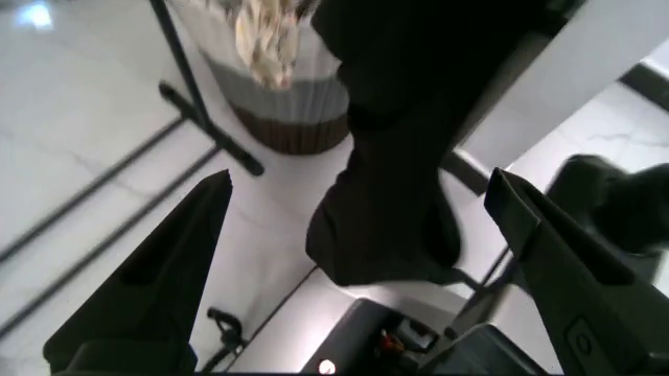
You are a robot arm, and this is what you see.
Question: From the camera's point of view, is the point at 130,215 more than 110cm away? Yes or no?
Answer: No

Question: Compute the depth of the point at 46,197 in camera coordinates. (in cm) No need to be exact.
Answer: 82cm

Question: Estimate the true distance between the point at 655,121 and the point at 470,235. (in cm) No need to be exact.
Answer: 94cm

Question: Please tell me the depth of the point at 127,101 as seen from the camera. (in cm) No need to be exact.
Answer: 96cm

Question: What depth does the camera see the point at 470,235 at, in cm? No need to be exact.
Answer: 92cm

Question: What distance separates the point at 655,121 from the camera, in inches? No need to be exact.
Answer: 48in

